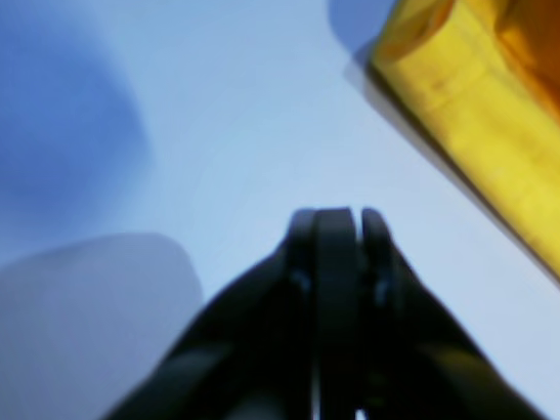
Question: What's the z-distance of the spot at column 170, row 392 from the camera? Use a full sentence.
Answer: Relative to the camera, the spot at column 170, row 392 sits at a depth of 7.0 centimetres.

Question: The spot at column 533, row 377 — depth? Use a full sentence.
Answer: The spot at column 533, row 377 is at a depth of 19.4 centimetres.

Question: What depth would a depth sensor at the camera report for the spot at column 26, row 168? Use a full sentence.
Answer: Measured from the camera, the spot at column 26, row 168 is 14.3 centimetres away.

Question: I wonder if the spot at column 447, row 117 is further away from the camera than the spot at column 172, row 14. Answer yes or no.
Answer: Yes.

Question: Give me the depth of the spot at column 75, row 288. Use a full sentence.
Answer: The distance from the camera to the spot at column 75, row 288 is 14.2 centimetres.

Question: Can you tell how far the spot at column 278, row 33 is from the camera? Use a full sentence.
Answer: The camera's distance to the spot at column 278, row 33 comes out to 17.3 centimetres.

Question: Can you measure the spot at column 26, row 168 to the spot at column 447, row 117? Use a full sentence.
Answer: Measured point to point, the spot at column 26, row 168 and the spot at column 447, row 117 are 12.8 centimetres apart.

